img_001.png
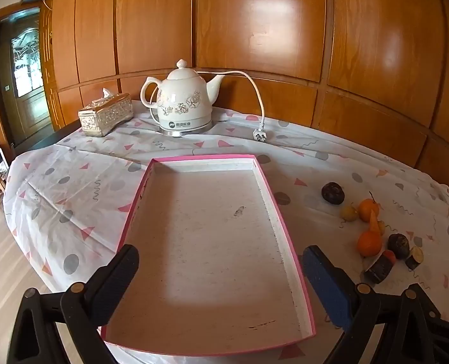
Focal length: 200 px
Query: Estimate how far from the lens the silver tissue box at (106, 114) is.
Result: approximately 495 millimetres
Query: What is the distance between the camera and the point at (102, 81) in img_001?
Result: approximately 679 millimetres
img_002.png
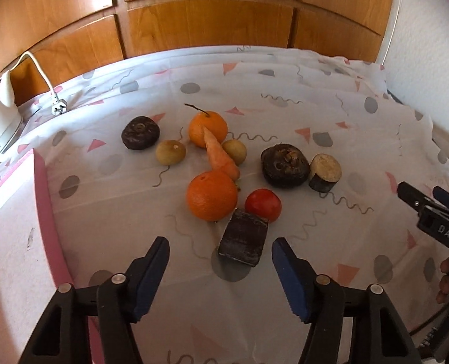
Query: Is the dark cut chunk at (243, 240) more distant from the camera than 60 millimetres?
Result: yes
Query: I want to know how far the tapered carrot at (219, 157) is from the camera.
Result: approximately 166 millimetres
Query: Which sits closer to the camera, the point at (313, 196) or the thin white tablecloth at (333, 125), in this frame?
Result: the point at (313, 196)
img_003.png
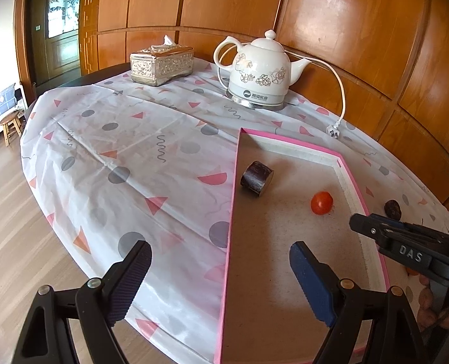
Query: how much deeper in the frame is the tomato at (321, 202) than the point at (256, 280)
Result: approximately 54 millimetres
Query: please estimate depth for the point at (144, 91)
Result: approximately 423 millimetres
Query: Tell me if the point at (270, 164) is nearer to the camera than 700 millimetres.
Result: yes
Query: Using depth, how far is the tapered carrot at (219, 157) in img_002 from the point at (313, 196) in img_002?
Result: approximately 95 millimetres
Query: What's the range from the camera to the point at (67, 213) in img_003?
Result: approximately 186 millimetres
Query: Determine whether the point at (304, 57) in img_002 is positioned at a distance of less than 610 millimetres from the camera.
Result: yes
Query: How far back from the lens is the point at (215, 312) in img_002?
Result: approximately 111 millimetres
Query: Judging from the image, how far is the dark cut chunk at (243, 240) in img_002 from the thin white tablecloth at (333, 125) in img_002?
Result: approximately 226 millimetres
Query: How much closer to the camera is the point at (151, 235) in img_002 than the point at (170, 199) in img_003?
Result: 68 millimetres
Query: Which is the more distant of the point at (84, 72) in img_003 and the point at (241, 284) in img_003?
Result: the point at (84, 72) in img_003
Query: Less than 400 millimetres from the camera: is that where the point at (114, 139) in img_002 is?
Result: yes
